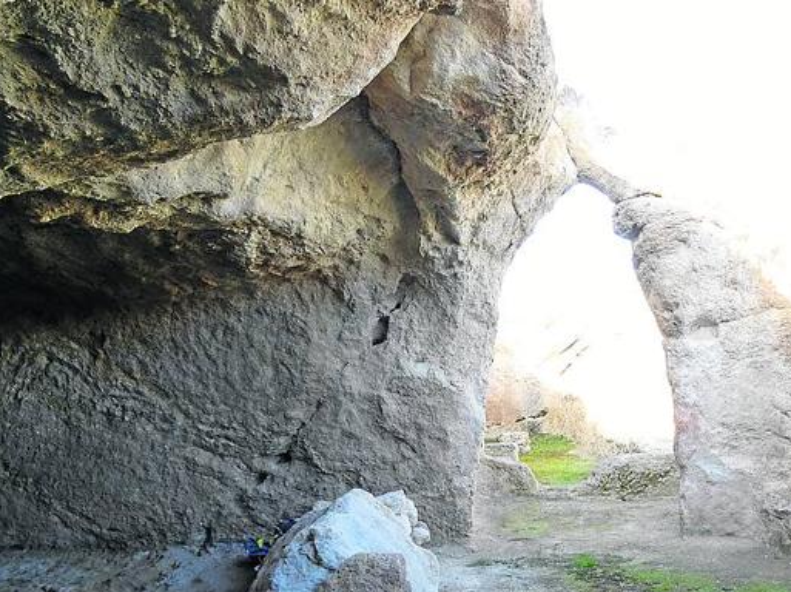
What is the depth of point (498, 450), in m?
8.19
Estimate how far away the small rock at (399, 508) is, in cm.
359.0
